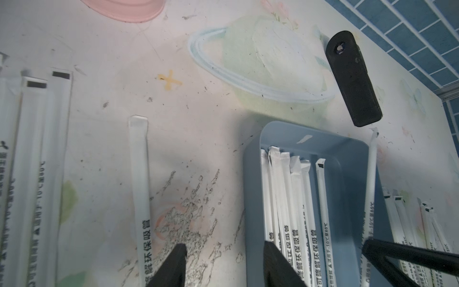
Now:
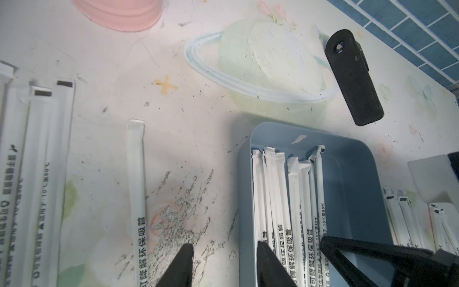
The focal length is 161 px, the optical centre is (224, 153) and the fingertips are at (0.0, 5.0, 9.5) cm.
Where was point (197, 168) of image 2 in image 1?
[202, 168]
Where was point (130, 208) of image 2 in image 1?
[133, 210]
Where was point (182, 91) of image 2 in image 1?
[187, 87]
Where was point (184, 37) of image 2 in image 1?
[188, 31]
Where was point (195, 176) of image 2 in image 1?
[201, 176]
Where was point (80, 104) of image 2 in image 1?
[79, 98]
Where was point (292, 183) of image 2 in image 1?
[295, 183]
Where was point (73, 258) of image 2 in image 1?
[73, 266]
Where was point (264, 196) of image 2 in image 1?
[270, 196]
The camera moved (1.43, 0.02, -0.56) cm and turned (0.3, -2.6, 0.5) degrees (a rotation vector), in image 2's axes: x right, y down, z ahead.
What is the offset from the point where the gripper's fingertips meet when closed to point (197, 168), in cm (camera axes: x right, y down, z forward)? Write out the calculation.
Match in image 1: (202, 168)
Lens distortion: small
Without the rotation = (202, 168) rotated by (-0.3, 2.6, -0.5) degrees = (210, 169)
Shift in x = 210 - 197 = 13 px
Pixels from centre = 210 - 224 = -14 px
Depth = (focal length × move right - pixels from centre × move ahead) / shift = (161 × 1.43 - (-14) × (-0.56)) / 13 = (230.23 - 7.84) / 13 = 222.39 / 13 = 17.1 cm
Right of the camera = (x - centre x) × depth / focal length = (197 - 224) × 17.1 / 161 = -2.9 cm
Down from the camera = (y - centre y) × depth / focal length = (168 - 153) × 17.1 / 161 = 1.6 cm
From the fingertips = (right, down, depth) - fingertips = (-2.9, 1.6, 17.1) - (0.0, 5.0, 9.5) = (-2.9, -3.4, 7.6) cm
Between the fingers? no
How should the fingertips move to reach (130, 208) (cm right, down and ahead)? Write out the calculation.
Match in image 1: (133, 210)
Lens distortion: small
Without the rotation = (133, 210) rotated by (-0.3, 2.6, -0.5) degrees = (143, 210)
Shift in x = 143 - 130 = 13 px
Pixels from centre = 143 - 224 = -81 px
Depth = (focal length × move right - pixels from centre × move ahead) / shift = (161 × 1.43 - (-81) × (-0.56)) / 13 = (230.23 - 45.36) / 13 = 184.87 / 13 = 14.2 cm
Right of the camera ≈ -8.3 cm
Down from the camera ≈ 4.5 cm
From the fingertips = (right, down, depth) - fingertips = (-8.3, 4.5, 14.2) - (0.0, 5.0, 9.5) = (-8.3, -0.5, 4.7) cm
Between the fingers? no
